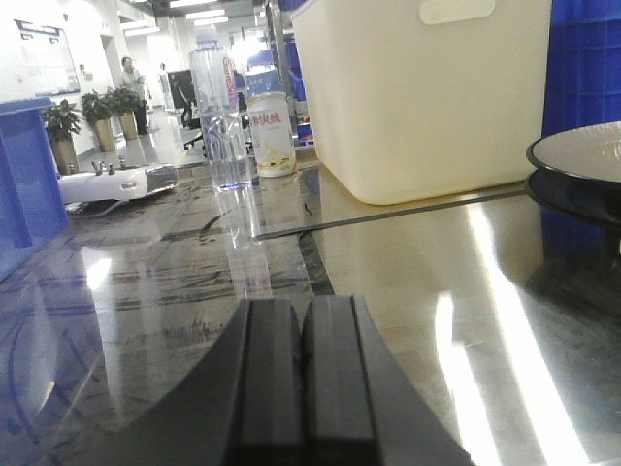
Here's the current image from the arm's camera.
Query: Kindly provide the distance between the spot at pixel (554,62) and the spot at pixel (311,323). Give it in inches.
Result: 23.7 inches.
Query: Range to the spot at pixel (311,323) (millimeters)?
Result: 101 millimeters.
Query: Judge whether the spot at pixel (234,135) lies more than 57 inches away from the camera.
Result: No.
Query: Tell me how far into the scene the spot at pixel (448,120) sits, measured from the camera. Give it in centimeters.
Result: 51.2 centimeters.
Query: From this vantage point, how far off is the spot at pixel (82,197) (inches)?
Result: 25.9 inches.
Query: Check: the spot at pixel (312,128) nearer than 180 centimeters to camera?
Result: Yes.
